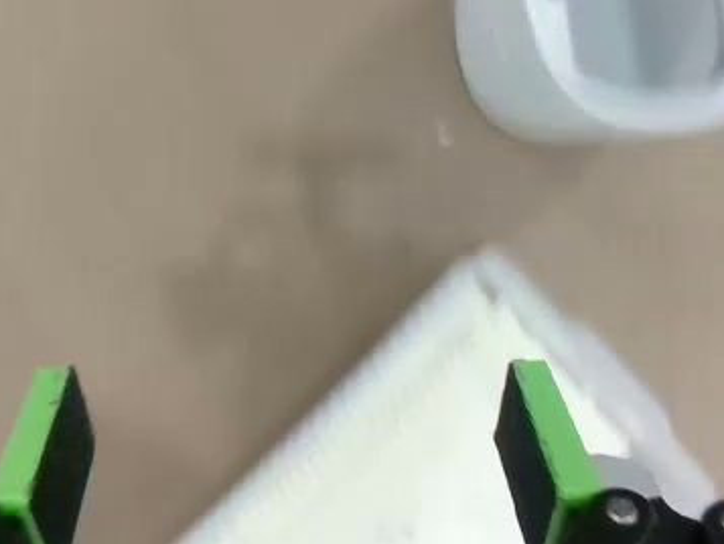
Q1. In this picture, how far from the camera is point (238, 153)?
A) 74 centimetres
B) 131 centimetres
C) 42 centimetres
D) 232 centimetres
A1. C

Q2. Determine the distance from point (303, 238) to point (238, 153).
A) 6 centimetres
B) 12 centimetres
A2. A

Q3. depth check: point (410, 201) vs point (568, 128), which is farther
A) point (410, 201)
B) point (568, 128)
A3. A

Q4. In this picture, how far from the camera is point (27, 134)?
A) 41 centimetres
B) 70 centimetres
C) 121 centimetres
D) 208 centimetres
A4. A

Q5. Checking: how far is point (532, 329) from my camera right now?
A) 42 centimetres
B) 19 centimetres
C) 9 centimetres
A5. A

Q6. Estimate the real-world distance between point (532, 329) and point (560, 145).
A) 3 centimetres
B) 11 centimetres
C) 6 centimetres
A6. B

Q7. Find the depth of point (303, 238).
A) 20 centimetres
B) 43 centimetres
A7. B

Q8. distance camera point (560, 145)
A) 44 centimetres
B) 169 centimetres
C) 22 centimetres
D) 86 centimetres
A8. A

